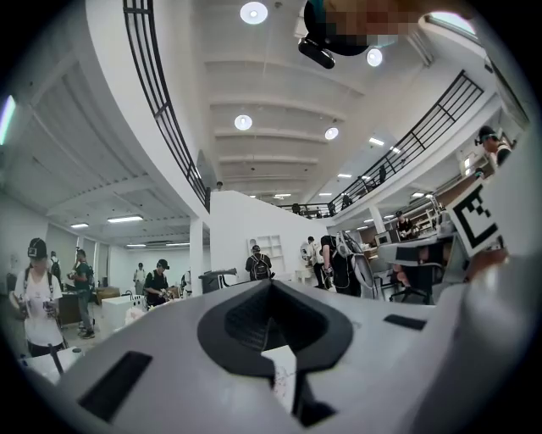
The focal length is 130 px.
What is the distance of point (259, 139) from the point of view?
5605mm

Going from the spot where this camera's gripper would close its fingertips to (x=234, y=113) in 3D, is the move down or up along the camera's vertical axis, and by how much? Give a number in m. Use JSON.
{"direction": "up", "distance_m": 4.189}

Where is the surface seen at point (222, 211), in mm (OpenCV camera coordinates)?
(-1623, -192, 4187)

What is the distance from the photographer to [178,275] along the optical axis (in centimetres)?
496.1

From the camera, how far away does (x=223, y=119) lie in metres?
4.31

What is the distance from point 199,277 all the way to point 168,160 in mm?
2175

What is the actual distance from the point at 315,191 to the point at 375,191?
15.746 ft

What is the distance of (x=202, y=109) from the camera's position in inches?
122.67

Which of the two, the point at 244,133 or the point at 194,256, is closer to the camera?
the point at 194,256

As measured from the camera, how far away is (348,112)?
14.351ft

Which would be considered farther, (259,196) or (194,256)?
(259,196)

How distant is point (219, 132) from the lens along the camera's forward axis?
4.76 m

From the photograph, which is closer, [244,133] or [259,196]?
[244,133]

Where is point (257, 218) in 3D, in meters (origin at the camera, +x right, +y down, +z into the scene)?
(-0.416, 0.037, 4.280)

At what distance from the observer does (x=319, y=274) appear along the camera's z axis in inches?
143.03

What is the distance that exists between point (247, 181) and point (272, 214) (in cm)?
472.7

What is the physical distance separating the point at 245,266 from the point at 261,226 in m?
1.36

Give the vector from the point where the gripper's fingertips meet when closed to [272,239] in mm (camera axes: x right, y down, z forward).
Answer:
(57, 662, 3948)

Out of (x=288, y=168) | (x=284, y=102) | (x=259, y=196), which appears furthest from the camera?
(x=259, y=196)

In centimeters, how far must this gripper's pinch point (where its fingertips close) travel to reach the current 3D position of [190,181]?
368.1

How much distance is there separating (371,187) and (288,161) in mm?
4537

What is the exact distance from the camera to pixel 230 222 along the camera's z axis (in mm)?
4084

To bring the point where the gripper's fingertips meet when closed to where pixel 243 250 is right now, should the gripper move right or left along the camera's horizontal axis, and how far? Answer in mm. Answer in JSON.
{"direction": "left", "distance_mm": 827}

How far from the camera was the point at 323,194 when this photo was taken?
998.7 centimetres

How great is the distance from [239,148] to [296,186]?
533.1cm

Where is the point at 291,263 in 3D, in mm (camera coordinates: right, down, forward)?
(691, 1482, 3957)

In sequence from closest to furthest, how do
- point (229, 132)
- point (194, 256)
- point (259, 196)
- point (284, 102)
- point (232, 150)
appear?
point (194, 256), point (284, 102), point (229, 132), point (232, 150), point (259, 196)
